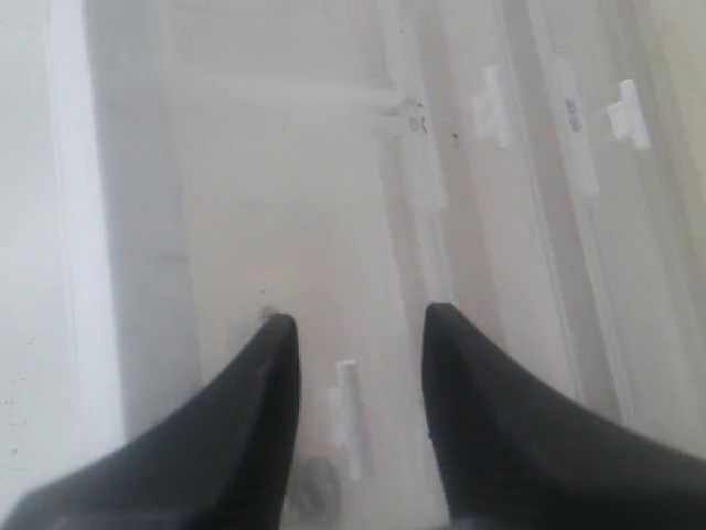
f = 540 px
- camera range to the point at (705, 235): 23.6 cm.
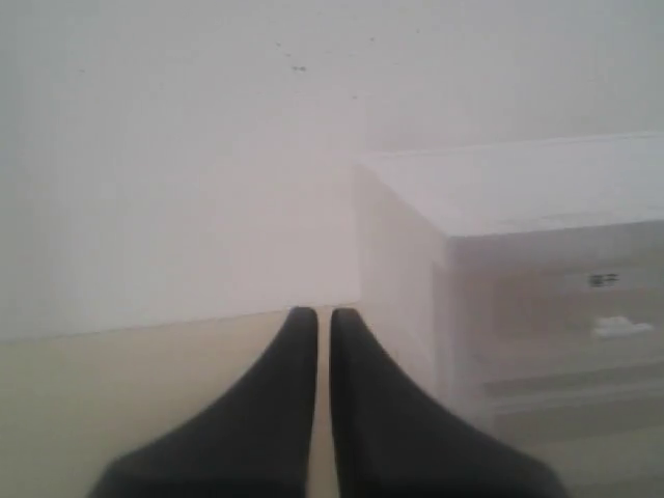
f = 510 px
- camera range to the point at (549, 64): 62.5 cm.
